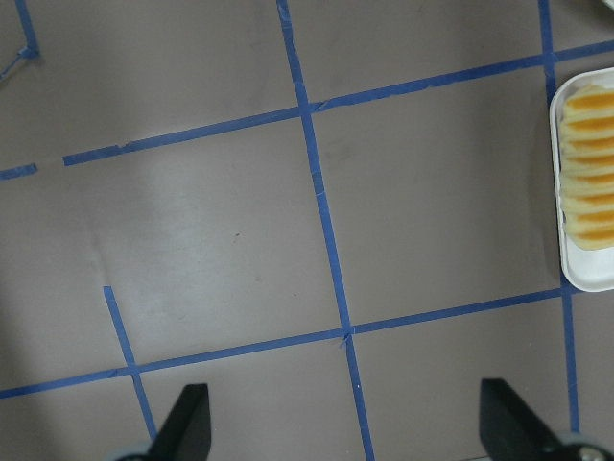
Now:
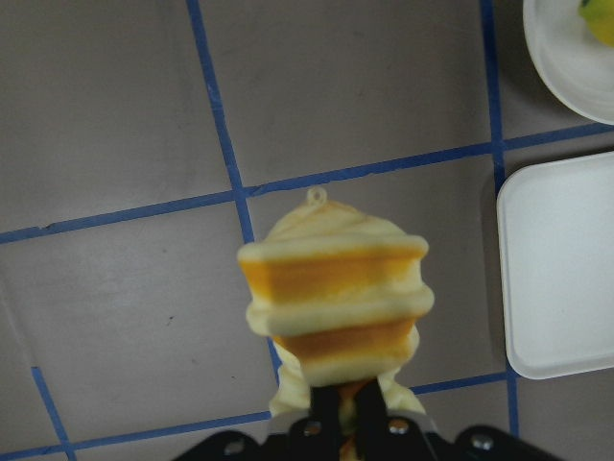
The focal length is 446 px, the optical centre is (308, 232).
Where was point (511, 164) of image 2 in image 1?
[563, 74]
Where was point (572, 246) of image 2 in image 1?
out of view
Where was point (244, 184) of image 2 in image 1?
[309, 100]
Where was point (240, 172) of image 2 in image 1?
[306, 88]
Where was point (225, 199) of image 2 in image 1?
[292, 115]
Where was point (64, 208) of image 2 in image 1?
[143, 126]
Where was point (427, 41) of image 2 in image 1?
out of view
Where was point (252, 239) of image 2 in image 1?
[316, 154]
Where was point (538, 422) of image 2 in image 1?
[595, 343]
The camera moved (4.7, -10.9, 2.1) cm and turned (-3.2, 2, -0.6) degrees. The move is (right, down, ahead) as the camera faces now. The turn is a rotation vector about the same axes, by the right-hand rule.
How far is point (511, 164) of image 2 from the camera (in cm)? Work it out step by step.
Match in image 1: (563, 74)
Lens distortion: small
With the camera's turn undone = (563, 74) rotated by (3.2, -2, 0.6) degrees = (550, 51)
Disparity in y = 51 - 164 = -113 px
Pixels from centre = 51 - 232 = -181 px
Depth = (focal length * move down - pixels from centre * move ahead) / disparity = (446 * (-10.9) - (-181) * 2.1) / (-113) = (-4861.4 - (-380.1)) / (-113) = -4481.3 / (-113) = 39.7 cm
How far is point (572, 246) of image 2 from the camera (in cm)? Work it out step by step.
Match in image 1: out of view, so can't triangulate
Depth ≈ 42.2 cm
